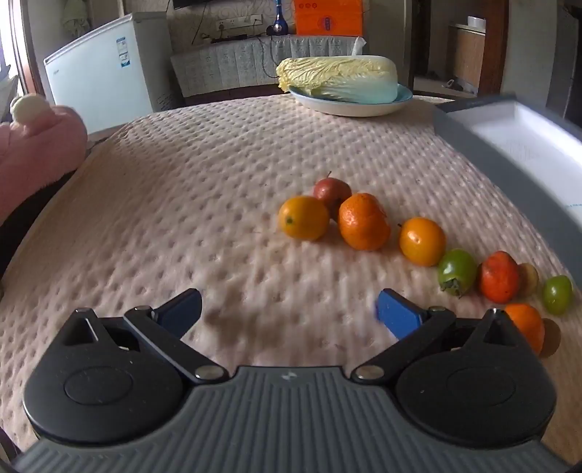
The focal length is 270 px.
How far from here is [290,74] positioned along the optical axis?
38.6cm

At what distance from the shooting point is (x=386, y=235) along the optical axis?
176 millimetres

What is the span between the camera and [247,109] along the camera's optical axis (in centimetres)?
41.4

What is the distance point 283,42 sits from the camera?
1350 millimetres

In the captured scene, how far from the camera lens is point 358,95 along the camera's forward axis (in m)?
0.373

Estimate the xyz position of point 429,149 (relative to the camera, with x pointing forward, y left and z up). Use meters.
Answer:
(0.292, -0.170, 0.096)

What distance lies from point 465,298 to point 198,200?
0.233m

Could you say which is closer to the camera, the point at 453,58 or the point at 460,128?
the point at 460,128

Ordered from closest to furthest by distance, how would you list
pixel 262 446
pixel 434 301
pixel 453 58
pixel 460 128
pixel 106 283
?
1. pixel 262 446
2. pixel 434 301
3. pixel 106 283
4. pixel 460 128
5. pixel 453 58

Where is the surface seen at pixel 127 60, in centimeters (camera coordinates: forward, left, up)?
(116.3, 96.7, 99.2)

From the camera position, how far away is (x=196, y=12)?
4.781 ft

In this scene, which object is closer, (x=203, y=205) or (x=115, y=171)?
(x=203, y=205)

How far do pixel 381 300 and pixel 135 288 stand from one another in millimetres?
164

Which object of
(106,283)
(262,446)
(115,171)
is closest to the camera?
(262,446)

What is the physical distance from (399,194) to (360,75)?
0.757 feet

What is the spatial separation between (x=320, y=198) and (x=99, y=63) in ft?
5.931

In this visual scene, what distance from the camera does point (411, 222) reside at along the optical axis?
168 millimetres

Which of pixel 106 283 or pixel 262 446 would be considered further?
pixel 106 283

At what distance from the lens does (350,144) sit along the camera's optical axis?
0.305 metres

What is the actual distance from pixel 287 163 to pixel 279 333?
182 millimetres

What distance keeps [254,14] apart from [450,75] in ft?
8.315

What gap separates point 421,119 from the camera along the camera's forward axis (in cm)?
36.5

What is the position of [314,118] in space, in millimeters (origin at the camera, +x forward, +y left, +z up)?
(370, -34, 159)
